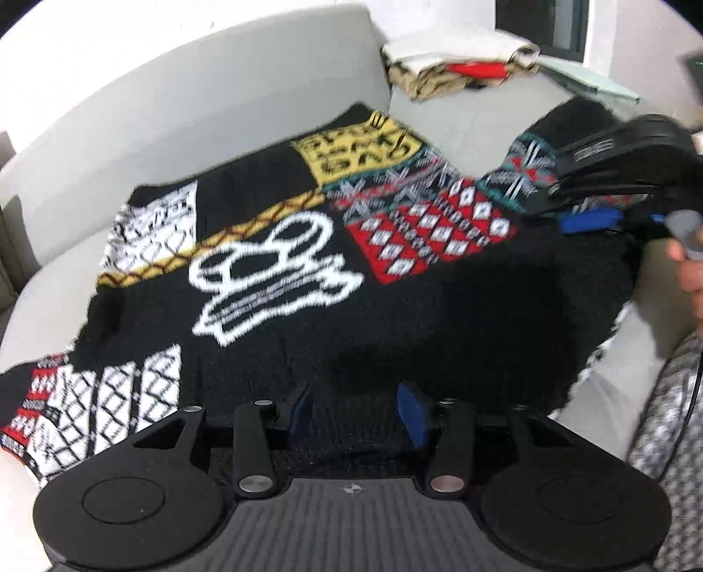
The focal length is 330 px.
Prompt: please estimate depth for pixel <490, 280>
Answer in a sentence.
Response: From the lens, pixel <490, 280> is about 23.6 centimeters away.

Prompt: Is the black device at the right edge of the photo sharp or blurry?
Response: Blurry

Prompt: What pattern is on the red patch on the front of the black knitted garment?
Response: The red patch has a pattern of white diamonds.

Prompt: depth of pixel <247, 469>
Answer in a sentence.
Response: From where the picture was taken, pixel <247, 469> is about 6.3 centimeters away.

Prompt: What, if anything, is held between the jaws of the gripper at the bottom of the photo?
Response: Nothing that can be seen

